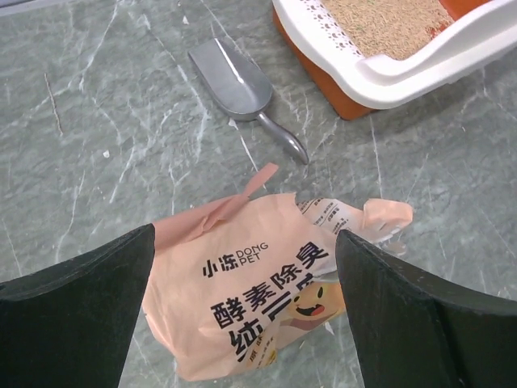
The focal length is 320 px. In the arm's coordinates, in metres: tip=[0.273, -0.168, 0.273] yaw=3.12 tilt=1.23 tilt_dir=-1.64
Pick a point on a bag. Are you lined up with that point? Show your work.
Bag: at (232, 287)
Where the gripper would land if it went straight down: (232, 264)
Offset right in the image ≈ 0.000 m
Offset up in the image ≈ -0.017 m
Image right, in the arm's axes = (cos(yaw), sin(yaw)) = (cos(3.12), sin(3.12)) = (-1.000, 0.022)
Image up, in the arm's axes = (-sin(yaw), cos(yaw)) = (-0.022, -1.000)
Move = offset right * image right + offset up * image up = 0.000 * (-1.000, 0.022) + (-0.017) * (-0.022, -1.000) = (0.000, 0.017) m
Target = tip + move = (0.273, -0.168) + (0.000, 0.017) = (0.273, -0.151) m
Length of the move = sqrt(0.000^2 + 0.017^2) = 0.017 m
Lined up (within 0.02 m)? 0.017 < 0.02, so yes
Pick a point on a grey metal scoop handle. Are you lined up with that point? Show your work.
Grey metal scoop handle: at (289, 141)
Where the gripper would land if it went straight down: (232, 264)
Offset right in the image ≈ 0.071 m
Offset up in the image ≈ 0.170 m
Image right, in the arm's axes = (cos(yaw), sin(yaw)) = (cos(3.12), sin(3.12)) = (-1.000, 0.022)
Image up, in the arm's axes = (-sin(yaw), cos(yaw)) = (-0.022, -1.000)
Move = offset right * image right + offset up * image up = 0.071 * (-1.000, 0.022) + 0.170 * (-0.022, -1.000) = (-0.075, -0.168) m
Target = tip + move = (0.273, -0.168) + (-0.075, -0.168) = (0.198, -0.336) m
Length of the move = sqrt((-0.075)^2 + (-0.168)^2) = 0.184 m
Lined up (within 0.02 m)? 0.184 >= 0.02, so no
